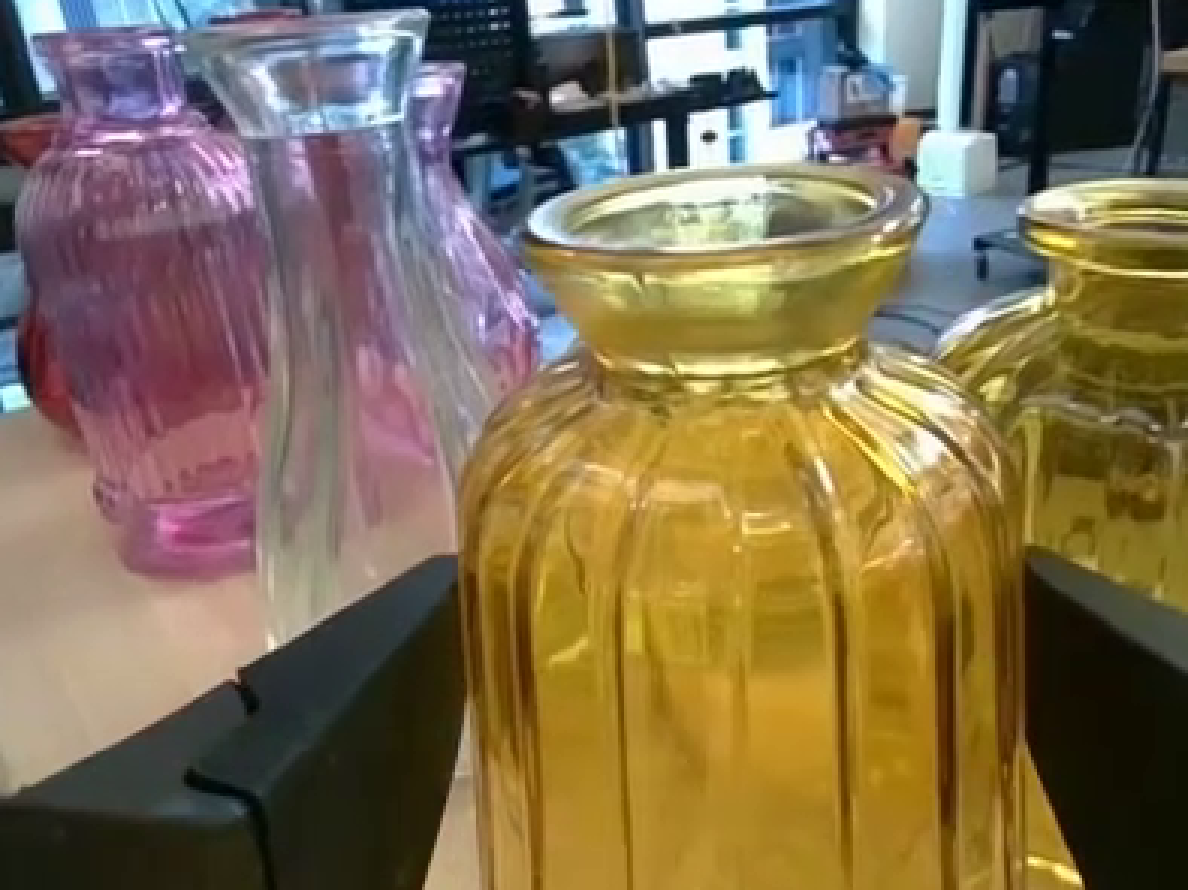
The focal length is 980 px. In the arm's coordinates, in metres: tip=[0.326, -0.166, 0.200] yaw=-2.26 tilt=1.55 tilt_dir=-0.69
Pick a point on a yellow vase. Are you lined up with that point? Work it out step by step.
Yellow vase: pixel (737, 607)
Where the gripper would land if lowered straight down: (740, 592)
Gap right in the image ≈ -0.001 m
Gap up in the image ≈ -0.027 m
Image right, in the arm's axes = (cos(yaw), sin(yaw)) = (cos(-2.26), sin(-2.26)) = (-0.636, -0.772)
Image up, in the arm's axes = (-sin(yaw), cos(yaw)) = (0.772, -0.636)
Move = gap right * image right + gap up * image up = -0.001 * (-0.636, -0.772) + (-0.027) * (0.772, -0.636) = (-0.020, 0.018) m
Goal = tip + move = (0.326, -0.166) + (-0.020, 0.018) = (0.306, -0.148) m
Distance to move = sqrt((-0.020)^2 + 0.018^2) = 0.027 m
Lined up (within 0.02 m)? 0.027 >= 0.02, so no
